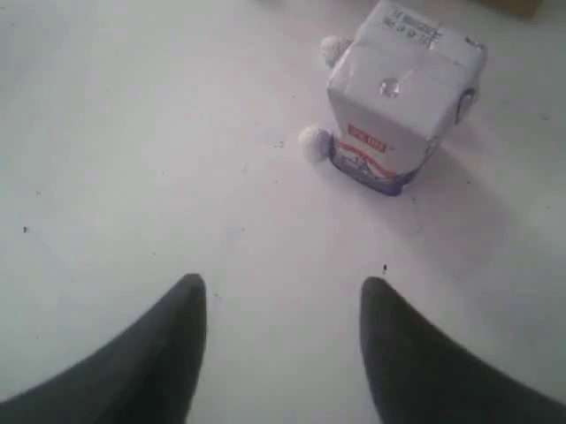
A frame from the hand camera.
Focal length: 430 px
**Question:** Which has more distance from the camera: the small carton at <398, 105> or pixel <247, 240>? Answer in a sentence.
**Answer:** From the camera's viewpoint, the farther of pixel <247, 240> and the small carton at <398, 105> is pixel <247, 240>.

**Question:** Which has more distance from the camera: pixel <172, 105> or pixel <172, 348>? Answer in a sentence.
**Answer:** From the camera's viewpoint, the farther of pixel <172, 348> and pixel <172, 105> is pixel <172, 105>.

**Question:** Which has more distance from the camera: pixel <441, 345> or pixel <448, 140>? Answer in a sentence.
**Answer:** From the camera's viewpoint, the farther of pixel <448, 140> and pixel <441, 345> is pixel <448, 140>.

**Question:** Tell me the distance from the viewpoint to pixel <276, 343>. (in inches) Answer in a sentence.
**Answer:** Pixel <276, 343> lies at roughly 9.5 inches from the camera.

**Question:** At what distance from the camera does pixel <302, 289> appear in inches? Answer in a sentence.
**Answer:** The camera is separated from pixel <302, 289> by 9.6 inches.

